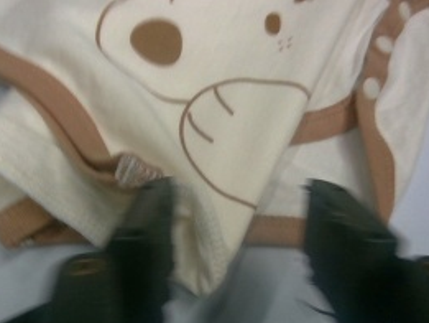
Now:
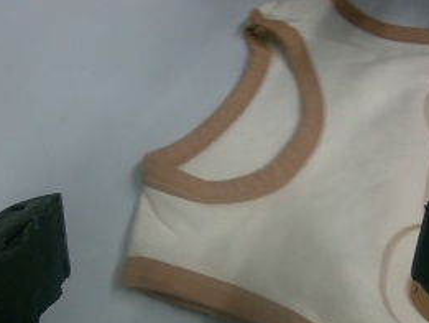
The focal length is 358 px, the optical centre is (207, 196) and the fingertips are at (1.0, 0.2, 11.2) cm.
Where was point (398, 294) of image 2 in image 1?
[118, 36]
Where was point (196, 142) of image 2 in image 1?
out of view
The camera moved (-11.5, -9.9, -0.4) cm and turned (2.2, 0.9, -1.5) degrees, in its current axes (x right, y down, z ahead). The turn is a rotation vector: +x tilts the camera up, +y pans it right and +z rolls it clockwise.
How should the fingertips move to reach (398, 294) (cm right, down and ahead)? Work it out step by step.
Same point in image 1: (118, 36)
Lens distortion: small
With the camera's turn undone = (118, 36) rotated by (-2.2, -0.9, 1.5) degrees = (118, 49)
Disparity in x = 118 - 398 = -280 px
Pixels from centre = 118 - 207 = -89 px
Depth = (focal length * move right - pixels from centre * move ahead) / disparity = (358 * (-11.5) - (-89) * (-0.4)) / (-280) = (-4117 - 35.6) / (-280) = -4152.6 / (-280) = 14.8 cm
Right of the camera = (x - centre x) * depth / focal length = (398 - 207) * 14.8 / 358 = 7.9 cm
Down from the camera = (y - centre y) * depth / focal length = (294 - 196) * 14.8 / 358 = 4.1 cm
From the fingertips = (right, down, depth) - fingertips = (7.9, 4.1, 14.8) - (1.0, 0.2, 11.2) = (6.9, 3.9, 3.6) cm
If I closed now, would that point be between the fingertips? no
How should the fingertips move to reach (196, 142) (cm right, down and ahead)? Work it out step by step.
Same point in image 1: out of view, so can't triangulate
Estimated depth: about 17.4 cm
Right of the camera = (x - centre x) * depth / focal length = (196 - 207) * 17.4 / 358 = -0.5 cm
Down from the camera = (y - centre y) * depth / focal length = (142 - 196) * 17.4 / 358 = -2.6 cm
From the fingertips = (right, down, depth) - fingertips = (-0.5, -2.6, 17.4) - (1.0, 0.2, 11.2) = (-1.5, -2.8, 6.2) cm
If I closed now, would that point be between the fingertips? no
